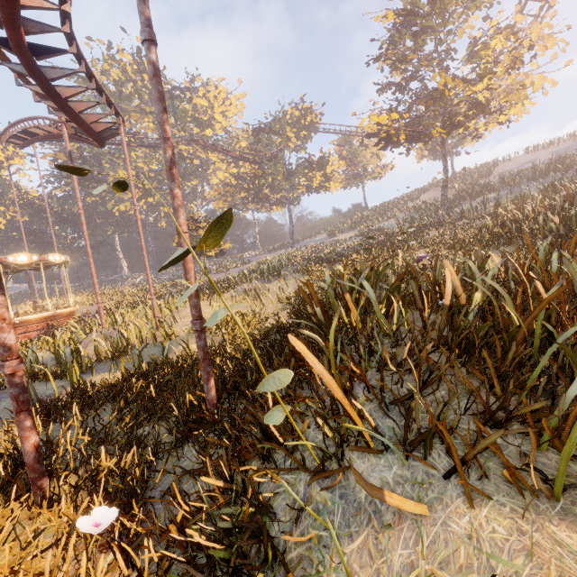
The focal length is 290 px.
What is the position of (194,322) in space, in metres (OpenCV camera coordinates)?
(-1.37, 0.49, 4.19)

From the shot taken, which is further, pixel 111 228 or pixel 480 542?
pixel 111 228

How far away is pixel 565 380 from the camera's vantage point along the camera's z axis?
2.39 metres

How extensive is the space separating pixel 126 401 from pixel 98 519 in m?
3.94

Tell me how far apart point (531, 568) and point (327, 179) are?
134 ft

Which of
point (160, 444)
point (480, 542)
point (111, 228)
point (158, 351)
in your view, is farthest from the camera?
point (111, 228)

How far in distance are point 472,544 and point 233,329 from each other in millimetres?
10923

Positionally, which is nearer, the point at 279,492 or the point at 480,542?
the point at 480,542

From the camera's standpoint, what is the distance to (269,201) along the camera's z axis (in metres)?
49.9

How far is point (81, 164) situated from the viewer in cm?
4534

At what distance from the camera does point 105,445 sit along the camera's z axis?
4.66 meters

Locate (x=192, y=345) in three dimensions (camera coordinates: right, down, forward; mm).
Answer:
(-3388, 2020, 10180)

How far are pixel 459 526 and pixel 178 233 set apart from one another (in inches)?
161

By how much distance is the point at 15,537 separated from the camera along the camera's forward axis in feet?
8.91

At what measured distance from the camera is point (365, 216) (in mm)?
46688

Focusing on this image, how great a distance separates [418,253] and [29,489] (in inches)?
597

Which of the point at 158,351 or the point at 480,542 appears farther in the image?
the point at 158,351

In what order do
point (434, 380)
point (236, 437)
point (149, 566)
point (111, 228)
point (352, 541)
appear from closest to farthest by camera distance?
point (352, 541) → point (434, 380) → point (149, 566) → point (236, 437) → point (111, 228)

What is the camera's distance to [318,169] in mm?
39406

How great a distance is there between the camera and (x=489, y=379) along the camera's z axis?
266 centimetres

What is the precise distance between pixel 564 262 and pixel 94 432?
6.98m

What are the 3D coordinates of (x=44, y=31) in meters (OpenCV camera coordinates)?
(-6.16, -6.50, 7.29)

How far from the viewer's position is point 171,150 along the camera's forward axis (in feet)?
13.2
